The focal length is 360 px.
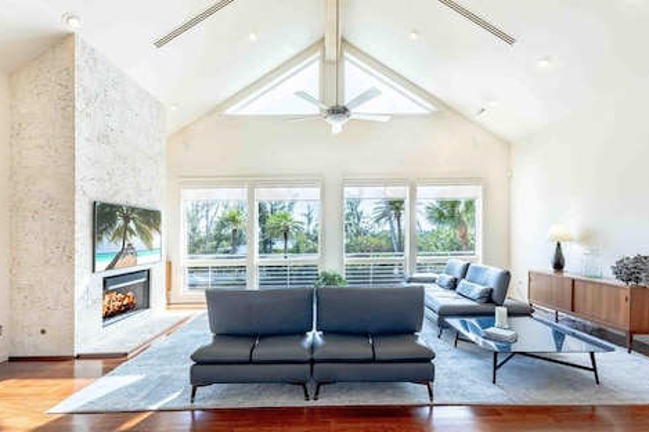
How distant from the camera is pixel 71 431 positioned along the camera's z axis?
2421 millimetres

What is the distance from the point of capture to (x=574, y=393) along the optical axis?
2924 millimetres

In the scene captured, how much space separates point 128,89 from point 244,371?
4225mm

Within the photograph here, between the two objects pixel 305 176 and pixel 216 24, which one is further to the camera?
pixel 305 176

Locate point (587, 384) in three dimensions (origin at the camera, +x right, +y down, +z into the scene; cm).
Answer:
(233, 150, 310)

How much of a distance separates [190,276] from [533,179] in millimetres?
6860

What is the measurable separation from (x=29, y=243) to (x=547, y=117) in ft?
24.7

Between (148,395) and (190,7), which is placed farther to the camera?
(190,7)

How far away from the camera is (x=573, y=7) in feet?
13.1

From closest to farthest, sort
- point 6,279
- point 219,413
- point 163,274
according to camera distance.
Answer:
point 219,413 < point 6,279 < point 163,274

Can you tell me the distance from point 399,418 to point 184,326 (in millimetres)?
3717

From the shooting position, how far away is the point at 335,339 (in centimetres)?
307

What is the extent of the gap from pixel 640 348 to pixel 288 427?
4.25 metres

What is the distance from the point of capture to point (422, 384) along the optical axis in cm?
293

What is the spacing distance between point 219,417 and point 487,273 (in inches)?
154

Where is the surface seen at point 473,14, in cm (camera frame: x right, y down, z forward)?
(186, -248, 467)

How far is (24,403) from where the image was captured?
9.29 ft

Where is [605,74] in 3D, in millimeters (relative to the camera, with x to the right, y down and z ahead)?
(3601, -1797, 4758)

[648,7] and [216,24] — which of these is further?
[216,24]

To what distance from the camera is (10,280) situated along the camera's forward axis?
12.8ft

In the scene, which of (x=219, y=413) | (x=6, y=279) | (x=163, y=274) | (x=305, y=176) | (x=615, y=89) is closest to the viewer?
(x=219, y=413)

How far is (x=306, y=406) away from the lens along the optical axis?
108 inches

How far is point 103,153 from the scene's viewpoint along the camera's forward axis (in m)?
4.52
